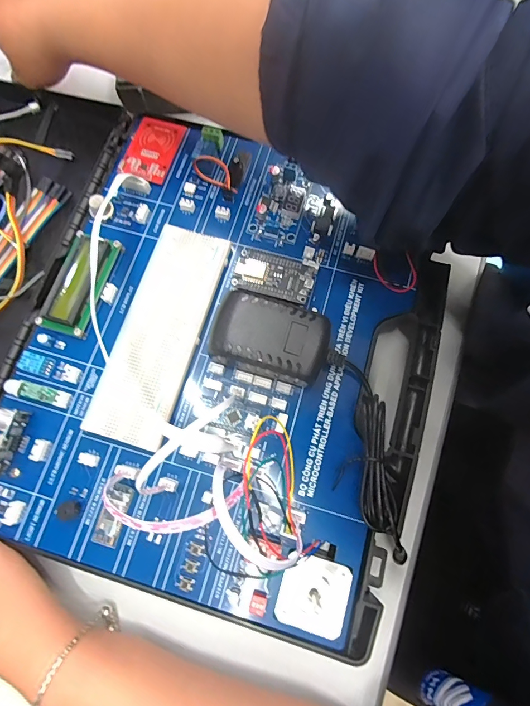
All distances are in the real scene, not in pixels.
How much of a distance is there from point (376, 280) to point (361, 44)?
0.155 meters

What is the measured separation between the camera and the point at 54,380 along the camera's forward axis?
0.867 ft

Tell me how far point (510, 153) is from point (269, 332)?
5.87 inches

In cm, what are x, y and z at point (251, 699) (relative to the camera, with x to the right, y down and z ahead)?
(-0.8, 21.3, 22.5)

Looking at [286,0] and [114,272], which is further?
[114,272]

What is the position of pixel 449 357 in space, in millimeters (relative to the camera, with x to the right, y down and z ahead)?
(153, 3, 304)

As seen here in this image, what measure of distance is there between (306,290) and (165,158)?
17.1 cm

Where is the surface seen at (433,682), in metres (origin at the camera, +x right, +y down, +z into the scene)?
(0.112, 0.218, 0.242)

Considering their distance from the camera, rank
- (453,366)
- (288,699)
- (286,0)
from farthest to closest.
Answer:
(453,366) > (288,699) > (286,0)

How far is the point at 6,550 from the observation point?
0.235 meters

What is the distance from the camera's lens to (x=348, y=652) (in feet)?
0.740

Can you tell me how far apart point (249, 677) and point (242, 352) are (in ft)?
0.728

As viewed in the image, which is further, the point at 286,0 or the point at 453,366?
the point at 453,366

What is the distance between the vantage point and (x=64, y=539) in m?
0.241

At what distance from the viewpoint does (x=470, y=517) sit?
1.045ft

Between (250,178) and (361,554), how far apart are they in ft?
0.969

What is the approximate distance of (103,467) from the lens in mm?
254

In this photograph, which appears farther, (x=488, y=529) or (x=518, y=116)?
(x=488, y=529)

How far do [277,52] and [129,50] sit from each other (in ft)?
0.408

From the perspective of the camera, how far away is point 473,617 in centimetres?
30.2

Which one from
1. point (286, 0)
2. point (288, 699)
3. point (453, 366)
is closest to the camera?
point (286, 0)

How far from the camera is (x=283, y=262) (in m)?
0.277

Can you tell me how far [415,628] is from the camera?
1.035 feet
